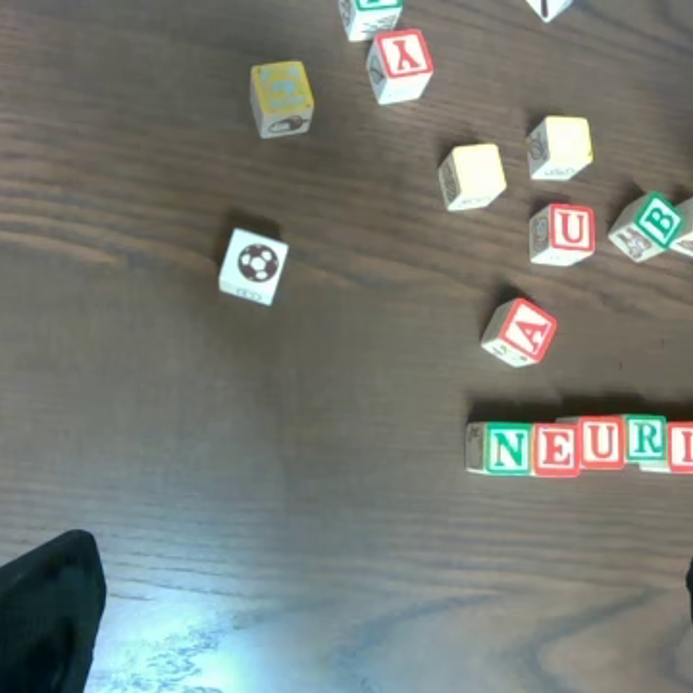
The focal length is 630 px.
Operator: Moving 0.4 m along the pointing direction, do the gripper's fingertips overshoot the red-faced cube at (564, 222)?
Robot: Yes.
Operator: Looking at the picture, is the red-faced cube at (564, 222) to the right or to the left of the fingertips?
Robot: Right.
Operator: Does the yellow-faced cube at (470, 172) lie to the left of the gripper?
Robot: No.
